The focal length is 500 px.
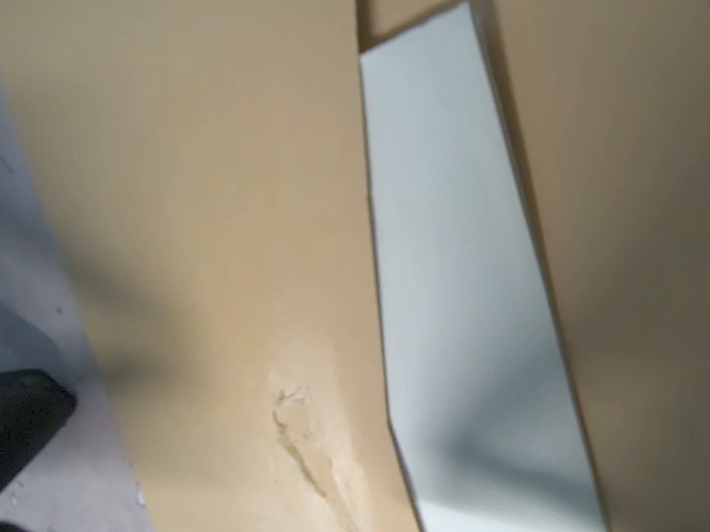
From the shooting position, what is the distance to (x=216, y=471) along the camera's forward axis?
14.2 cm

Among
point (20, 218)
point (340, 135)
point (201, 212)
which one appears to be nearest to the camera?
point (340, 135)

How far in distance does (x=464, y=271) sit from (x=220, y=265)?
2.27 inches

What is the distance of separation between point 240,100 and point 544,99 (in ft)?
0.201

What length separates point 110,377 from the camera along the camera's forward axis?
0.152m

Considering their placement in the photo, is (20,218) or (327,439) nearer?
(327,439)

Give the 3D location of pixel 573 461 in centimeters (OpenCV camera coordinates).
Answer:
(4.3, 3.6, 9.0)

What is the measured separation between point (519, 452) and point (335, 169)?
65mm

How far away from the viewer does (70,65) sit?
13.1 centimetres

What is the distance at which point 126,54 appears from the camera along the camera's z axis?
123mm

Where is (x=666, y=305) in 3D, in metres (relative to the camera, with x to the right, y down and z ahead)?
(0.053, 0.006, 0.076)

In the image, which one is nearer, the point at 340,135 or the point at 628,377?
the point at 628,377

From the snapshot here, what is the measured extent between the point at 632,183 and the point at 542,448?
5.2 centimetres

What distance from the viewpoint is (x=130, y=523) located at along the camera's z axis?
0.544 ft

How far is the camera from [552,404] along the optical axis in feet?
0.297

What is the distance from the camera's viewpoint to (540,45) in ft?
0.262

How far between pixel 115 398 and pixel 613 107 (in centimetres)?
14.1

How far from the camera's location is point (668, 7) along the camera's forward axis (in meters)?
0.069

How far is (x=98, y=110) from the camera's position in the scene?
5.15 inches

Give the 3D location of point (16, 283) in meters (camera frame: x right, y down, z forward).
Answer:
(-0.084, 0.005, 0.160)

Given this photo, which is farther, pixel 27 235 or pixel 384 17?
pixel 27 235

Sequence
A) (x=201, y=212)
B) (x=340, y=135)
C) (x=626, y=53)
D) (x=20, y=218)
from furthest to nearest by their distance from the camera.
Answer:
(x=20, y=218)
(x=201, y=212)
(x=340, y=135)
(x=626, y=53)

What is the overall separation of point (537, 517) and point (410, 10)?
95mm
